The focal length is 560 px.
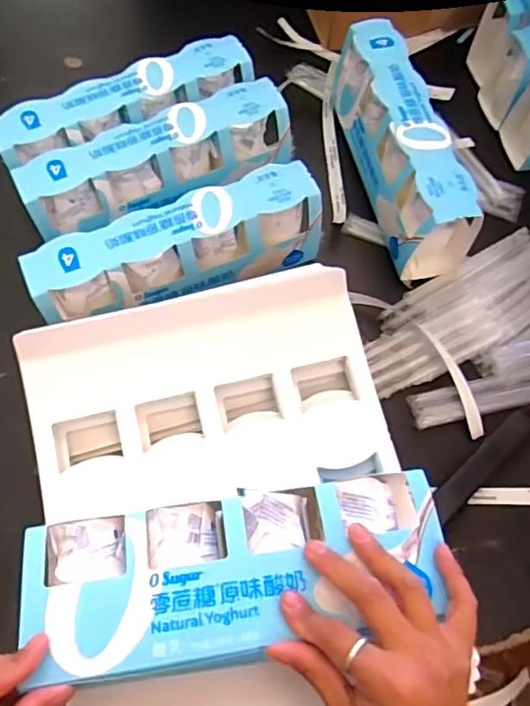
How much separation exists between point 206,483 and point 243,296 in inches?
5.95

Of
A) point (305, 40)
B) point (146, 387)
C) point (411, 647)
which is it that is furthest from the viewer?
point (305, 40)

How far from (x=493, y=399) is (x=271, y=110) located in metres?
0.355

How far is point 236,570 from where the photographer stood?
1.163 feet

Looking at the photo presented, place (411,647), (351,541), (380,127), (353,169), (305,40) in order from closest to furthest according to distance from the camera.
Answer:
(411,647), (351,541), (380,127), (353,169), (305,40)

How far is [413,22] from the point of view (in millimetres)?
742

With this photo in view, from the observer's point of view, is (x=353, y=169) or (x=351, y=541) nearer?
(x=351, y=541)

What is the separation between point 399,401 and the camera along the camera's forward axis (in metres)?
0.523

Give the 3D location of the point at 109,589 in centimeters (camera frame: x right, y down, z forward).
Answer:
(-9.7, 14.7, 34.6)

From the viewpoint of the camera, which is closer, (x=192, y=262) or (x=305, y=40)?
(x=192, y=262)

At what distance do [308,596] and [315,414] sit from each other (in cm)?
14.5

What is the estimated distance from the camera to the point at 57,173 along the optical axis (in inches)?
20.08

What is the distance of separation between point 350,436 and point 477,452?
0.142 metres

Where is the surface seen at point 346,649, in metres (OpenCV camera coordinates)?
(0.045, 0.163, 0.306)

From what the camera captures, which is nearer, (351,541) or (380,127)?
(351,541)

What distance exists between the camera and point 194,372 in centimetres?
45.0

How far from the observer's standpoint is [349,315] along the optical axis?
479 millimetres

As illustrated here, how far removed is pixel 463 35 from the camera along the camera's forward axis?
28.75 inches

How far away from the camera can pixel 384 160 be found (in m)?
0.565

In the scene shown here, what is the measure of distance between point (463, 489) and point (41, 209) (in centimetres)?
45.6

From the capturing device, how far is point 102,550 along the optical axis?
0.361 metres

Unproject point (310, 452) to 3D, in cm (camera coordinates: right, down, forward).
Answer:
(3.6, 7.9, 44.2)

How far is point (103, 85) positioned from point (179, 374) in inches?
12.43
